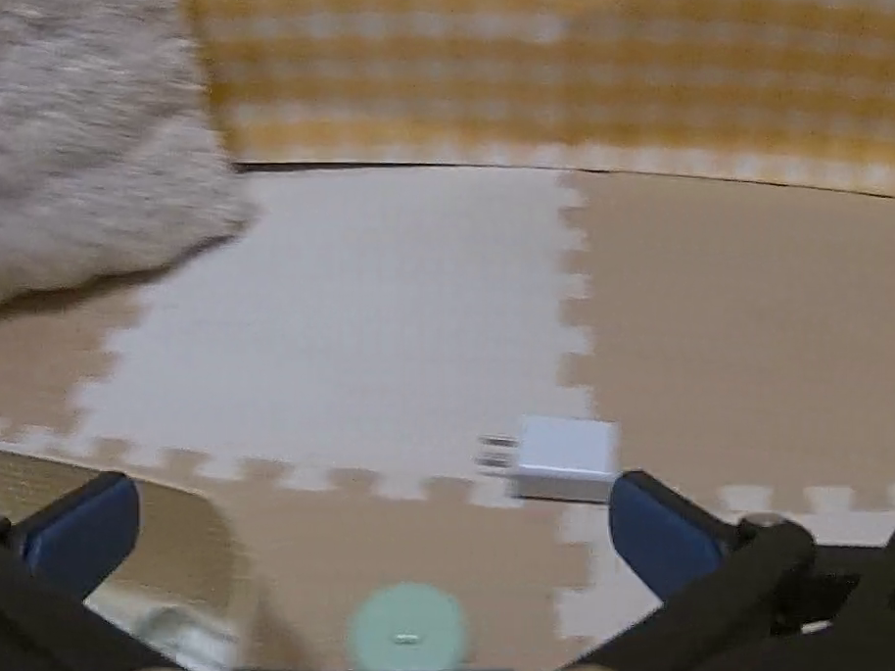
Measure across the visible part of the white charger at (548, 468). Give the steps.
True span ≈ 3.9 cm
Endpoints: (547, 499), (552, 417)
Span in pixels = √((552 - 547)² + (499 - 417)²) = 82 px
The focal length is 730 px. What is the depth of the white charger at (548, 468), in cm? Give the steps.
Distance from the camera = focal length × true span / span in pixels = 730 × 3.9 / 82 = 34.7 cm
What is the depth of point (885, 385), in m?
0.343
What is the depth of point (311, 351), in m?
0.426
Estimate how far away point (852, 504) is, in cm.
29.4
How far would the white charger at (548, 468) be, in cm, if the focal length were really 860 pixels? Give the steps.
Distance from the camera = focal length × true span / span in pixels = 860 × 3.9 / 82 = 40.9 cm
